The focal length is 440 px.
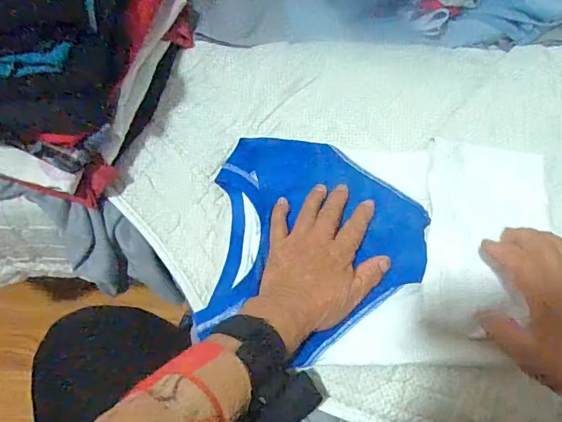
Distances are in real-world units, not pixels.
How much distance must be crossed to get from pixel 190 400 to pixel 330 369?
0.473 ft

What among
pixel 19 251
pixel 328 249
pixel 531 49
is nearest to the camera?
pixel 328 249

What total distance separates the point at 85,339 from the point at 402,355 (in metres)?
0.288

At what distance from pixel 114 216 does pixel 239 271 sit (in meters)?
0.165

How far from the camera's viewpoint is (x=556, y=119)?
47.5cm

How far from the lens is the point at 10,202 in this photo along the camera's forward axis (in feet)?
1.706

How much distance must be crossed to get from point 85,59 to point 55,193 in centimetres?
13.8

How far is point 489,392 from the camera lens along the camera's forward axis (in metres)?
0.366

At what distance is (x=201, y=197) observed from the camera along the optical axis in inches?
19.68

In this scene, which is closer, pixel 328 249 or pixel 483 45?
pixel 328 249

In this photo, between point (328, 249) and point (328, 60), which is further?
point (328, 60)

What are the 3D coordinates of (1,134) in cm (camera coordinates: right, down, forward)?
(-26.5, -7.3, 44.5)

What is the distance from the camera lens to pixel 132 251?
514 millimetres

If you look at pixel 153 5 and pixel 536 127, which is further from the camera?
pixel 153 5

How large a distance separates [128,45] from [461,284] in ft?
1.346

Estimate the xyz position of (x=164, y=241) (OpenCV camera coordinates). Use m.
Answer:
(-0.126, 0.033, 0.492)

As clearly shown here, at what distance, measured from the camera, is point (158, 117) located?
1.764 ft

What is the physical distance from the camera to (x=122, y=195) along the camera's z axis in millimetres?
496

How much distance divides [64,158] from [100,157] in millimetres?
31

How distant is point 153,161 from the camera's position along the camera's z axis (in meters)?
0.509

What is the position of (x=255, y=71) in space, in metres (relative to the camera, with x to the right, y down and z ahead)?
(-0.030, -0.173, 0.556)

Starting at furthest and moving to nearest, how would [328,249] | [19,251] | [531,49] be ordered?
[19,251], [531,49], [328,249]

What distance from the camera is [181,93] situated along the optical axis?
56.0cm
